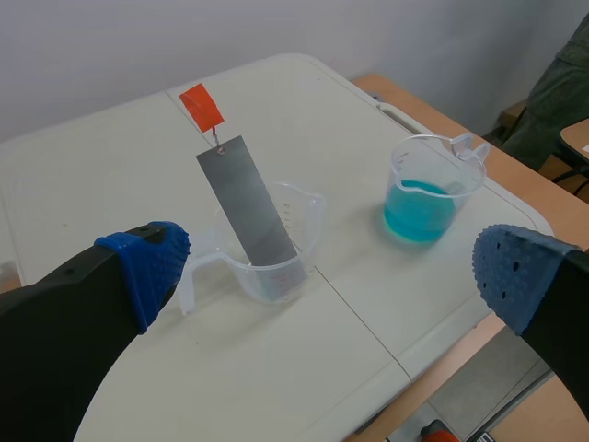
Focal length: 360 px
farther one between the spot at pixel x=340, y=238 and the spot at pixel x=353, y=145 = spot at pixel x=353, y=145
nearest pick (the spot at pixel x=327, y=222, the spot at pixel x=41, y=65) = spot at pixel x=327, y=222
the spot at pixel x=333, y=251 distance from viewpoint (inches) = 15.6
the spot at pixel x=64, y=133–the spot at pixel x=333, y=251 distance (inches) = 16.7
